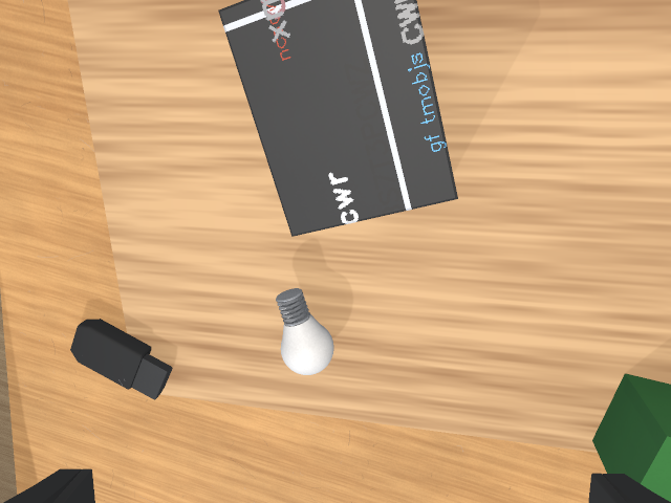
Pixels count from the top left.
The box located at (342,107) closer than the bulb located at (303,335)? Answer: Yes.
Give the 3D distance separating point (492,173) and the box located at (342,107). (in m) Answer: 0.07 metres.
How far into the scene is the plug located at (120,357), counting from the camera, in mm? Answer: 223 millimetres.
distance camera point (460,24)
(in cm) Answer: 16 centimetres.
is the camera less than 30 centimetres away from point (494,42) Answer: Yes.
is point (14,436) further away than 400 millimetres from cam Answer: No.
